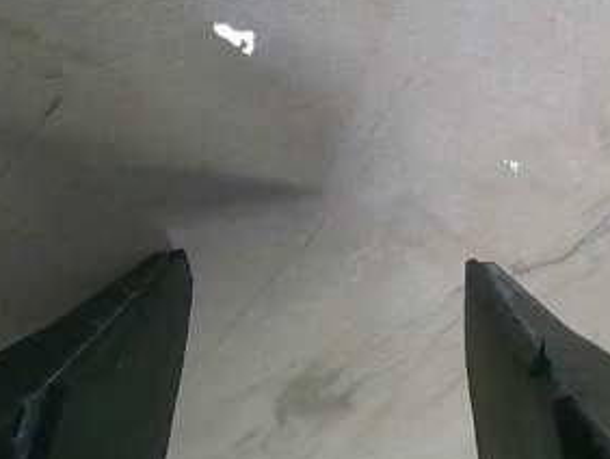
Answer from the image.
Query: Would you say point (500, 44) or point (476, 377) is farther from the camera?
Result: point (500, 44)
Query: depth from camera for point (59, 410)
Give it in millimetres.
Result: approx. 90 mm
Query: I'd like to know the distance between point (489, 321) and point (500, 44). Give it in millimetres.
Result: approx. 71 mm
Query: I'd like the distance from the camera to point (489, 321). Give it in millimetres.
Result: approx. 116 mm
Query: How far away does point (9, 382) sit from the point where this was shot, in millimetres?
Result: approx. 93 mm
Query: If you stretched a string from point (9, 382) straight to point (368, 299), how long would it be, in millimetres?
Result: approx. 103 mm
